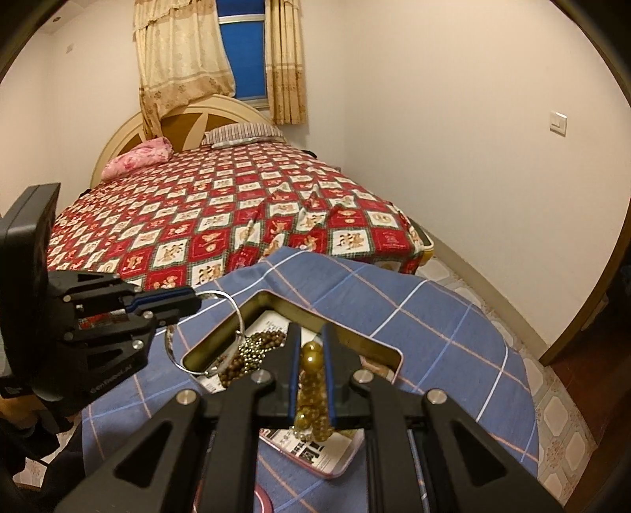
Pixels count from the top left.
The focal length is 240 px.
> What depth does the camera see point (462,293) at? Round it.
About 117 cm.
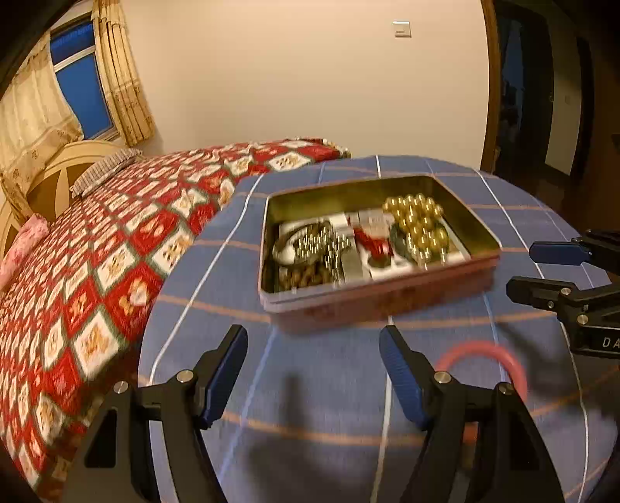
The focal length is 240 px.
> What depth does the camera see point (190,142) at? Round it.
About 191 cm.
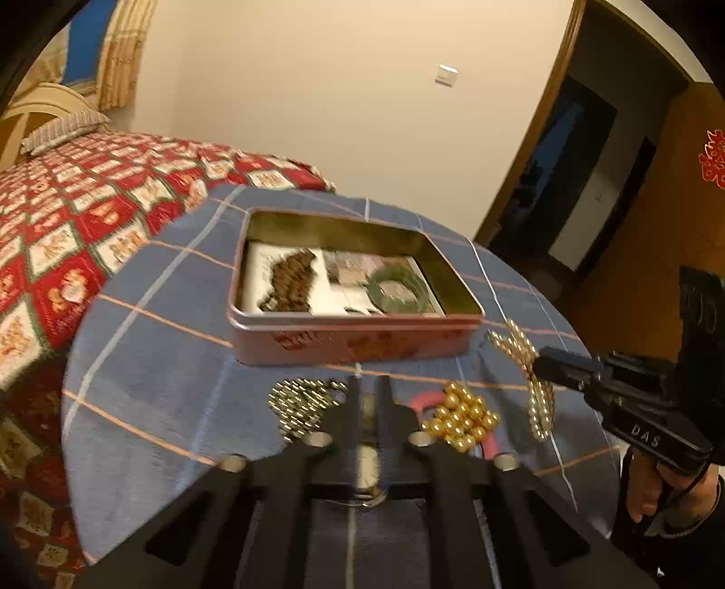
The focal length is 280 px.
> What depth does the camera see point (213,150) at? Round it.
About 52 cm.
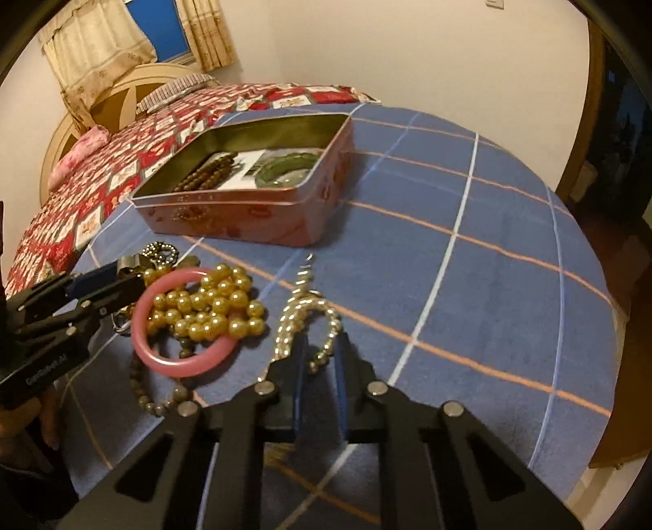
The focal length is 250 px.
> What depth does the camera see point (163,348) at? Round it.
About 14 cm.
